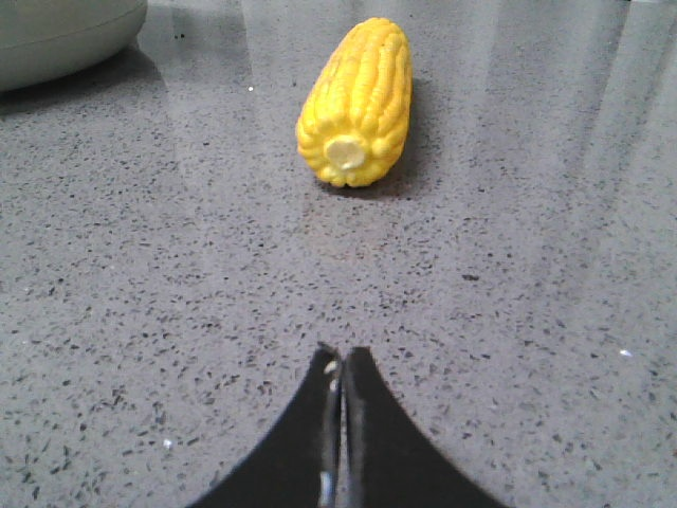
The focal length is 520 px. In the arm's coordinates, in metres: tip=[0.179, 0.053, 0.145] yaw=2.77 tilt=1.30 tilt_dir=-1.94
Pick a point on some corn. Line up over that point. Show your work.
Corn: pixel (357, 101)
Spot straight below the gripper: (348, 471)
Gap right in the image ≈ 0.009 m
Gap up in the image ≈ 0.143 m
Image right, in the arm's axes = (cos(yaw), sin(yaw)) = (cos(2.77), sin(2.77)) = (-0.932, 0.363)
Image up, in the arm's axes = (-sin(yaw), cos(yaw)) = (-0.363, -0.932)
Move = gap right * image right + gap up * image up = 0.009 * (-0.932, 0.363) + 0.143 * (-0.363, -0.932) = (-0.060, -0.130) m
Target = tip + move = (0.179, 0.053) + (-0.060, -0.130) = (0.119, -0.077) m
Length of the move = sqrt((-0.060)^2 + (-0.130)^2) = 0.143 m
Lined up before the move (within 0.02 m)? 0.143 >= 0.02, so no
